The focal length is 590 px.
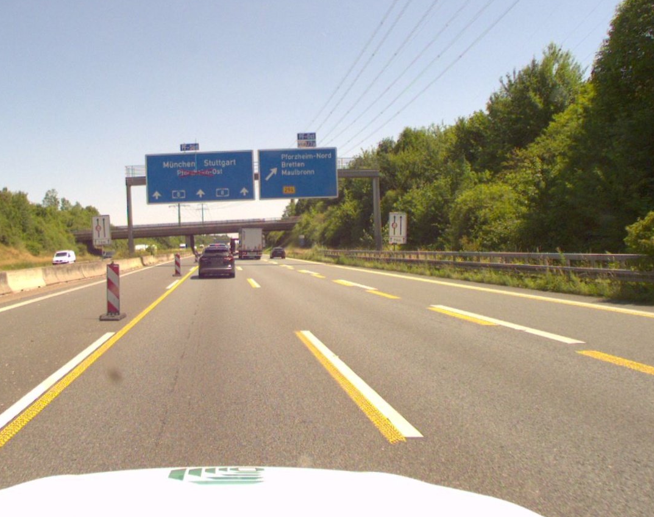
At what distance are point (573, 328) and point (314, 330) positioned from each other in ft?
15.3

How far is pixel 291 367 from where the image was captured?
25.0 ft

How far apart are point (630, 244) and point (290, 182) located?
35.7m

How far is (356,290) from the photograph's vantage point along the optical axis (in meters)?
21.4

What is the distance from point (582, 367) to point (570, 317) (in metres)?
5.86

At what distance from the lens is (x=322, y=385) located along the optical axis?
259 inches

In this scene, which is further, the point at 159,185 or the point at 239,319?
the point at 159,185

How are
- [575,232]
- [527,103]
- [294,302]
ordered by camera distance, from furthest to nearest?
1. [527,103]
2. [575,232]
3. [294,302]

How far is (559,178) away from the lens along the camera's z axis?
32660mm

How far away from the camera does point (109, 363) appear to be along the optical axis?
7.48m

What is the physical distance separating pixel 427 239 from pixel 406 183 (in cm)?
1267

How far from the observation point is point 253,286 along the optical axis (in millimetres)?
23448

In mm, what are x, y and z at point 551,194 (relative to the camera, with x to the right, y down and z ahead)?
(9866, -2977, 29857)

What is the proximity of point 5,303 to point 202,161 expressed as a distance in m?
35.1

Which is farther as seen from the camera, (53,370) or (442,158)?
(442,158)

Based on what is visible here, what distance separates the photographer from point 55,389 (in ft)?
20.0

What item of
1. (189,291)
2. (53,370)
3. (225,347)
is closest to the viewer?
(53,370)

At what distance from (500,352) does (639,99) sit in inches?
1019

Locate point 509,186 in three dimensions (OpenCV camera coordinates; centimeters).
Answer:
(994, -413, 3686)

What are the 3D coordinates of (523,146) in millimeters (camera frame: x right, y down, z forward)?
(12906, -7725, 44449)

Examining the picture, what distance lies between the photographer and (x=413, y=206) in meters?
48.4

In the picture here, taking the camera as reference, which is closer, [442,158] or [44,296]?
[44,296]

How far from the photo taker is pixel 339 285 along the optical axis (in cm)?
2470
